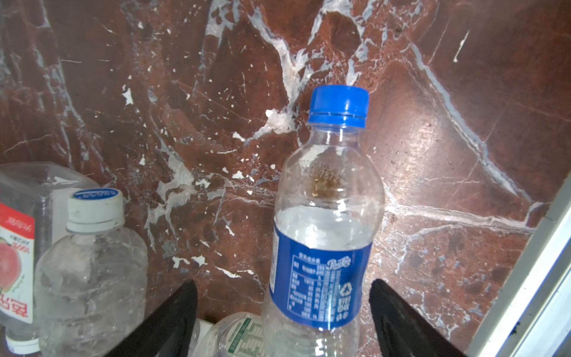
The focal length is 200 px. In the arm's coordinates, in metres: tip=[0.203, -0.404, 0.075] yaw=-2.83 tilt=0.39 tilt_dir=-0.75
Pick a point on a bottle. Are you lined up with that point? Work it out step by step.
Bottle: at (330, 200)
Going straight down, the gripper lands at: (285, 281)
Offset right in the picture ~ 0.021 m
Offset up in the picture ~ 0.039 m
Picture right, in the arm's axes = (cos(yaw), sin(yaw)) = (cos(-2.83), sin(-2.83)) = (-0.952, -0.307)
Picture up, in the arm's axes = (-sin(yaw), cos(yaw)) = (0.307, -0.952)
Move = offset right * picture right + offset up * picture up = 0.021 * (-0.952, -0.307) + 0.039 * (0.307, -0.952) = (-0.008, -0.044) m
New position = tip + move = (0.203, -0.404) + (-0.008, -0.044) = (0.195, -0.448) m
Distance to move = sqrt((-0.008)**2 + (-0.044)**2) = 0.045 m
Lined up (within 0.02 m)? 0.045 >= 0.02, so no
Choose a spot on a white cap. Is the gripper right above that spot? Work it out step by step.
White cap: at (94, 205)
Going straight down, the gripper lands at: (285, 281)
Offset right in the picture ~ -0.135 m
Offset up in the picture ~ 0.027 m
Picture right, in the arm's axes = (cos(yaw), sin(yaw)) = (cos(-2.83), sin(-2.83)) = (-0.952, -0.307)
Picture up, in the arm's axes = (-sin(yaw), cos(yaw)) = (0.307, -0.952)
Move = offset right * picture right + offset up * picture up = -0.135 * (-0.952, -0.307) + 0.027 * (0.307, -0.952) = (0.137, 0.016) m
New position = tip + move = (0.203, -0.404) + (0.137, 0.016) = (0.340, -0.388) m
Distance to move = sqrt(0.137**2 + 0.016**2) = 0.138 m
Lined up (within 0.02 m)? 0.138 >= 0.02, so no
